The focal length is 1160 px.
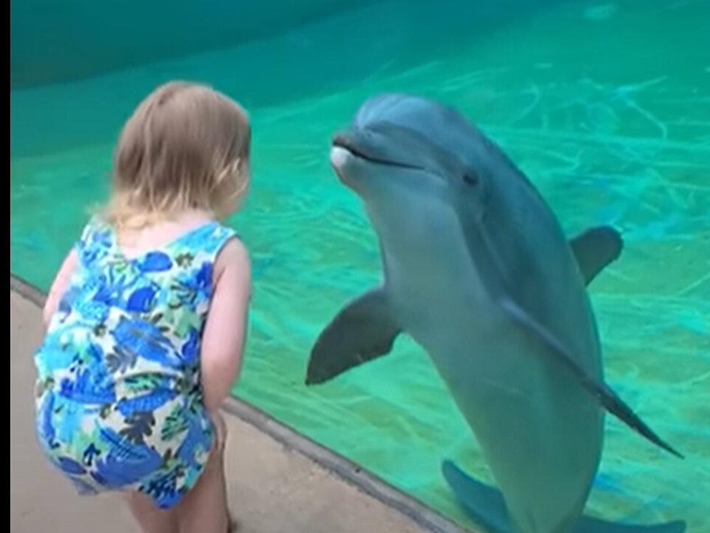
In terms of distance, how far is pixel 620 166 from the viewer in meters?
5.44

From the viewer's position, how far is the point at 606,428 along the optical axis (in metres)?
3.06

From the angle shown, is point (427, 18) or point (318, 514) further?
point (427, 18)

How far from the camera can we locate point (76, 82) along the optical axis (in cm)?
822

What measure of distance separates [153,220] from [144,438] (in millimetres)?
449

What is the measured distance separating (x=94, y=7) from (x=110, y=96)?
830mm

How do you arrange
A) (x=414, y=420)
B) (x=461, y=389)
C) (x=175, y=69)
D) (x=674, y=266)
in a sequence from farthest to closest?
(x=175, y=69), (x=674, y=266), (x=414, y=420), (x=461, y=389)

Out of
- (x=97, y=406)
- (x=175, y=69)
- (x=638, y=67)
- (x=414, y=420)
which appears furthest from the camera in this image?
(x=175, y=69)

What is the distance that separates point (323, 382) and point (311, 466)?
45 centimetres

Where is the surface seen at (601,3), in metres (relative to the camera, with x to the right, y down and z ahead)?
(1.95, -2.08, 9.15)

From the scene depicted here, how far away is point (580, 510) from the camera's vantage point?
306 cm

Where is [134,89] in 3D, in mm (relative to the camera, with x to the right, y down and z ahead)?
(-1463, -1174, 7790)

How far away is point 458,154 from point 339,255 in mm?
2029

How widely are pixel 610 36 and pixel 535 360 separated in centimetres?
574

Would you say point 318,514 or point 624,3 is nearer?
point 318,514

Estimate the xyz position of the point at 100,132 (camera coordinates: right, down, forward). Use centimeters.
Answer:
(-152, -80, 701)

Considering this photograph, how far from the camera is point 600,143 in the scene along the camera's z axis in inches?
226

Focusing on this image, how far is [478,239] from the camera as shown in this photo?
2.57 meters

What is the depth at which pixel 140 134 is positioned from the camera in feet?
8.14

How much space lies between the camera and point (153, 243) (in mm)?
2414

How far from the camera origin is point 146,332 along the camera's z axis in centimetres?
236

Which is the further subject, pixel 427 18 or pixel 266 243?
pixel 427 18

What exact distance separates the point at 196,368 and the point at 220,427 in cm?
34
